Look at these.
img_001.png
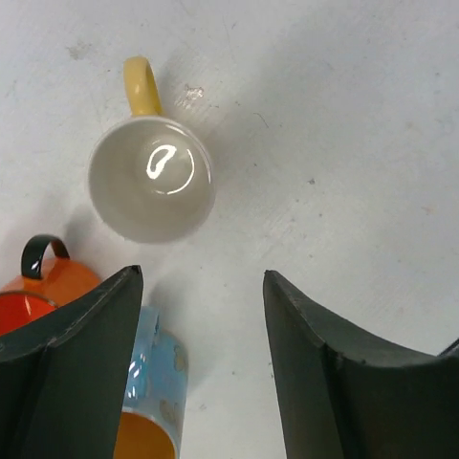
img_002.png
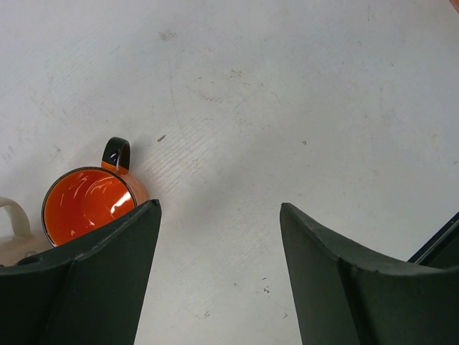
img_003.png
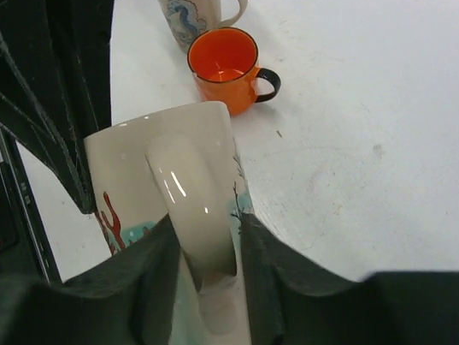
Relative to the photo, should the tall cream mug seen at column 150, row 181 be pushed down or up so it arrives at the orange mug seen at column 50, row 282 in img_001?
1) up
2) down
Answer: 2)
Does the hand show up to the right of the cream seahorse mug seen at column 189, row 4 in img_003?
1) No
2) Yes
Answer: 2)
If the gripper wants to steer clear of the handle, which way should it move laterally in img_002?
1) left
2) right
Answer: 2)
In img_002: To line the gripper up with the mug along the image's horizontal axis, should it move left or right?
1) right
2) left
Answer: 2)
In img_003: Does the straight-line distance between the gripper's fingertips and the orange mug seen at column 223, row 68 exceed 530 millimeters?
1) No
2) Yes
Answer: 1)
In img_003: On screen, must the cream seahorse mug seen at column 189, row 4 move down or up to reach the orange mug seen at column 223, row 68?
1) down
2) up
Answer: 1)
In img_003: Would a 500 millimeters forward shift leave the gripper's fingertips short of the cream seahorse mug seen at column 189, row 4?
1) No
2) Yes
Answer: 1)
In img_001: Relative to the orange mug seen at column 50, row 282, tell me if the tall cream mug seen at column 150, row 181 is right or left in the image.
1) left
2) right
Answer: 2)
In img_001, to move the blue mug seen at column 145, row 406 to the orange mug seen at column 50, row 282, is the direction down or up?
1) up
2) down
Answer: 1)
